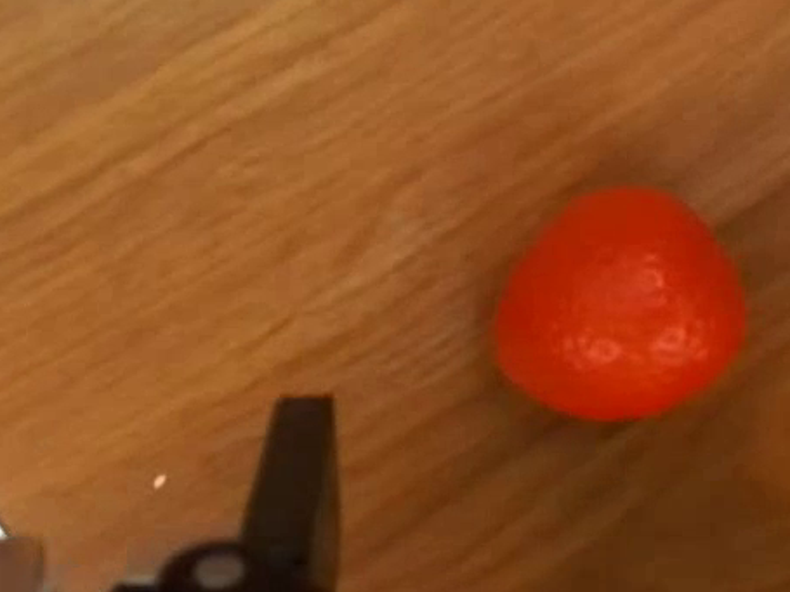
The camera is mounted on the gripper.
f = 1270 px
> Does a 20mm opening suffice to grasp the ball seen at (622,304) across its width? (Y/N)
N
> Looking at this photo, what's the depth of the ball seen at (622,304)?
Roughly 225mm.
